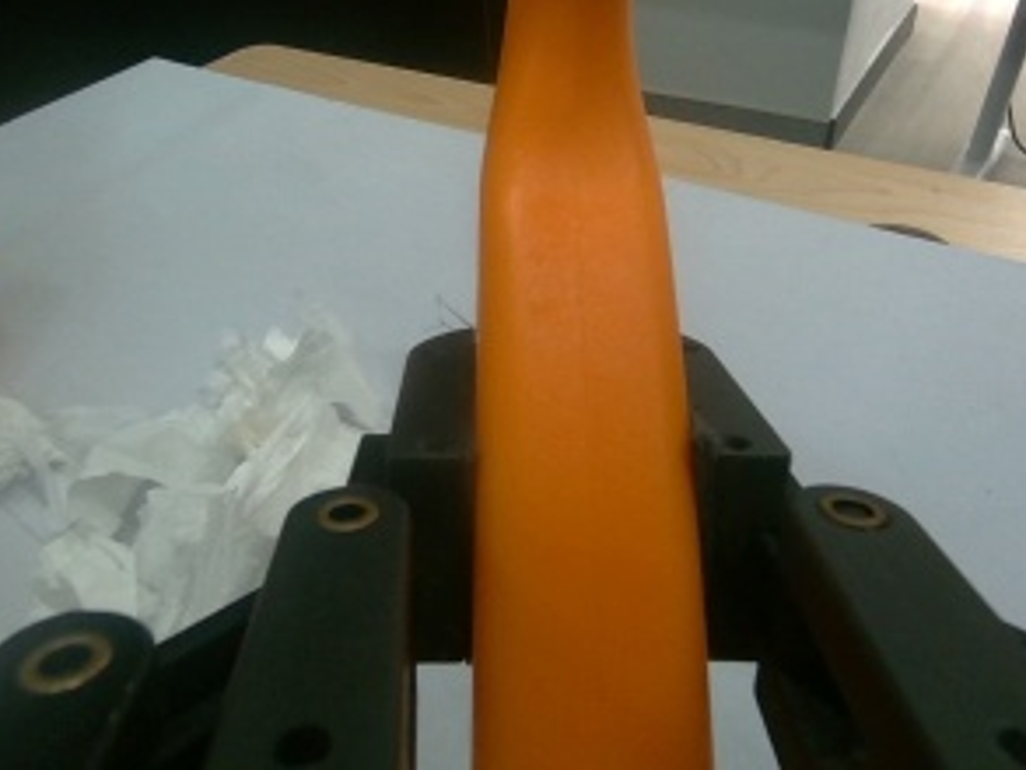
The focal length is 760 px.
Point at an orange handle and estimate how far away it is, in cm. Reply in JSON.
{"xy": [586, 645], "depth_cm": 7.0}
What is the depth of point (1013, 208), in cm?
36.3
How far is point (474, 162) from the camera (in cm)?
41.2
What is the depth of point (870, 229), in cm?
33.1
